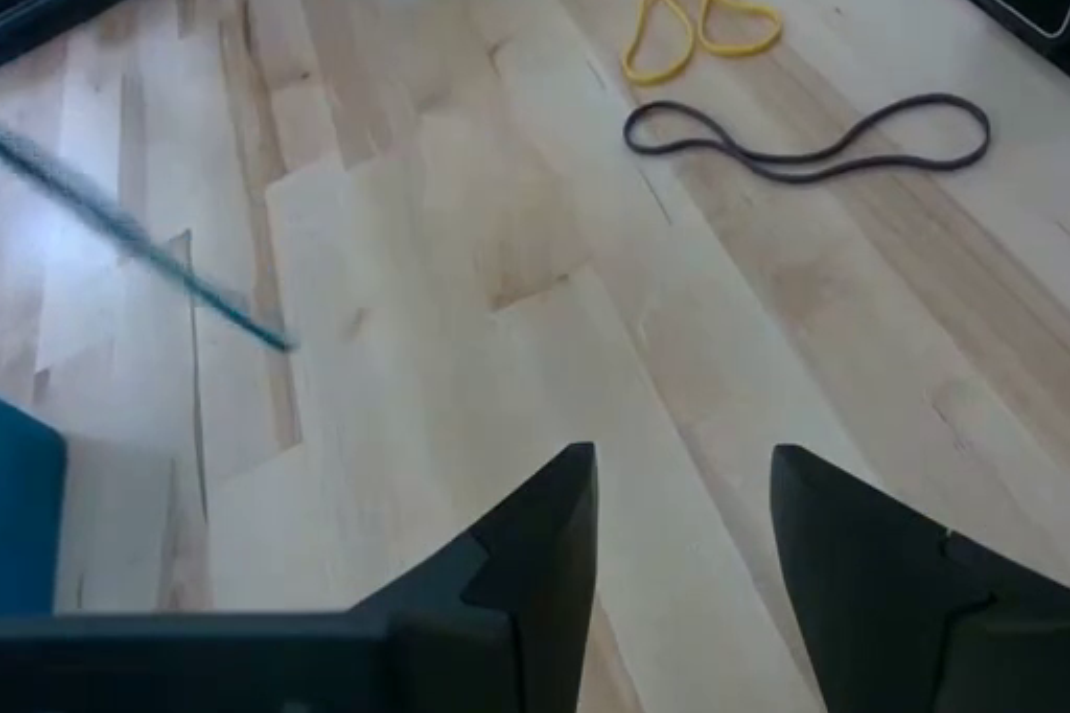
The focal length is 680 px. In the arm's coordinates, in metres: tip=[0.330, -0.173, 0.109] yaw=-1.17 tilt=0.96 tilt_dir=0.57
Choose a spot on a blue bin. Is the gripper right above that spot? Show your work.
Blue bin: at (7, 452)
Spot straight below the gripper: (741, 615)
Gap right in the picture ≈ -0.281 m
Gap up in the picture ≈ 0.069 m
Picture right, in the arm's axes = (cos(yaw), sin(yaw)) = (cos(-1.17), sin(-1.17)) = (0.390, -0.921)
Picture up, in the arm's axes = (-sin(yaw), cos(yaw)) = (0.921, 0.390)
Move = gap right × picture right + gap up × picture up = -0.281 × (0.390, -0.921) + 0.069 × (0.921, 0.390) = (-0.046, 0.286) m
Goal = tip + move = (0.330, -0.173) + (-0.046, 0.286) = (0.284, 0.113) m
Distance to move = √((-0.046)² + 0.286²) = 0.290 m
Lined up (within 0.02 m)? 0.290 ≥ 0.02, so no
